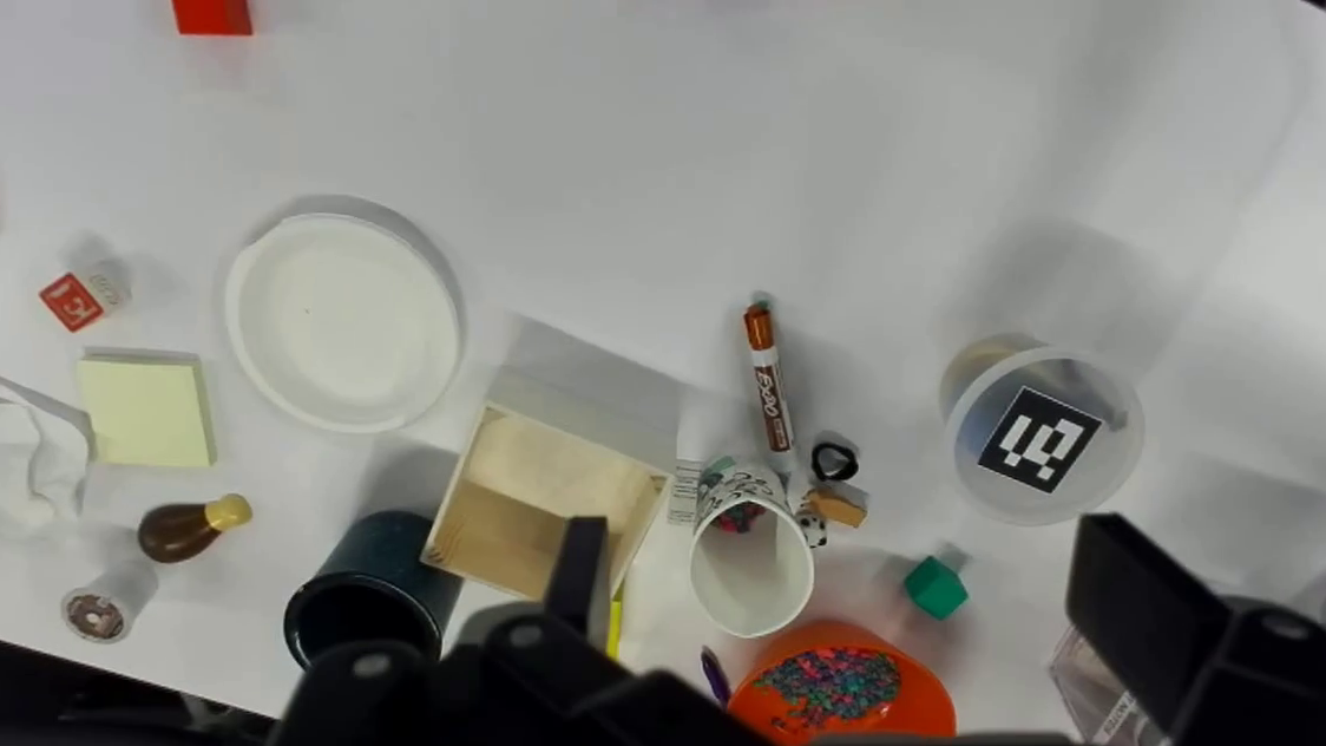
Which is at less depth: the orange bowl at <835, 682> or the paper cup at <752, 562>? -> The paper cup
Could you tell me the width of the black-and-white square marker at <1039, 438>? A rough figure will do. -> 6 cm
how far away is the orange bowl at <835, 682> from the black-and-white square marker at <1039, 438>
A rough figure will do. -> 28 cm
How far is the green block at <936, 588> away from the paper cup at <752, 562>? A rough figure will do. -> 14 cm
